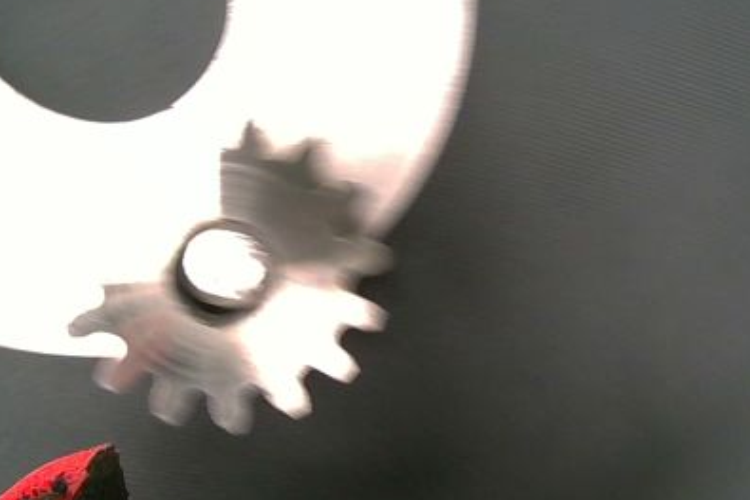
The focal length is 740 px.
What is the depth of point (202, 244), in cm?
11.1
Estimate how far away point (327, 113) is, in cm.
14.0
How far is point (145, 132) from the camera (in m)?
0.135
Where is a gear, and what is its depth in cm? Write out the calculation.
Pixel: (249, 308)
Edge pixels: (156, 415), (353, 192)
Apparent span = √((353 − 156)² + (415 − 192)²) = 298 px
Real span ≈ 4.5 cm
Depth = focal length × real span / apparent span = 740 × 4.5 / 298 = 11.2 cm
